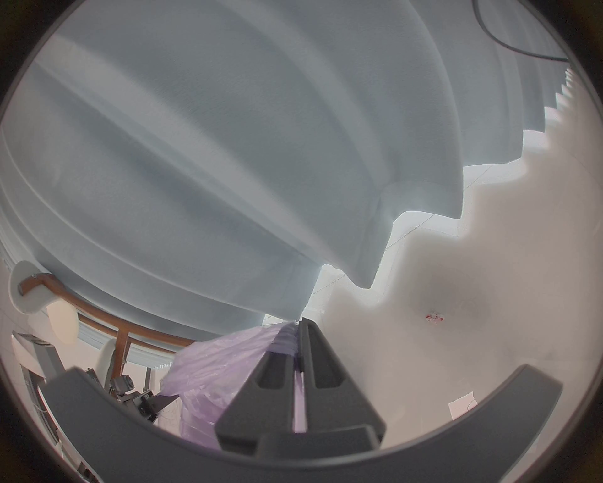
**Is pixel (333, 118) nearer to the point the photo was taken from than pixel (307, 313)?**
Yes.

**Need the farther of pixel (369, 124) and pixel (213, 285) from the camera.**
Pixel (213, 285) lies farther out.

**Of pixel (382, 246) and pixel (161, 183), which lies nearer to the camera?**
Pixel (161, 183), I think.

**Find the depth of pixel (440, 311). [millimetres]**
Roughly 213 millimeters from the viewpoint.

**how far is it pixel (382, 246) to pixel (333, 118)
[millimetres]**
About 237 millimeters, straight-line.

